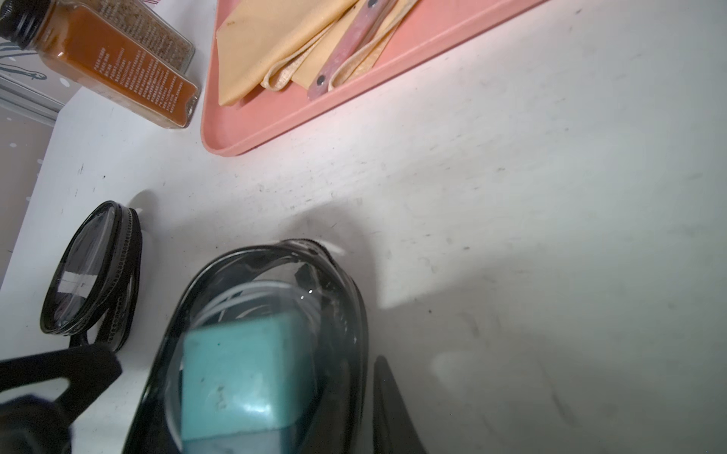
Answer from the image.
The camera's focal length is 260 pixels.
[INFO] lateral correction for the teal cube charger located at (248, 375): Left
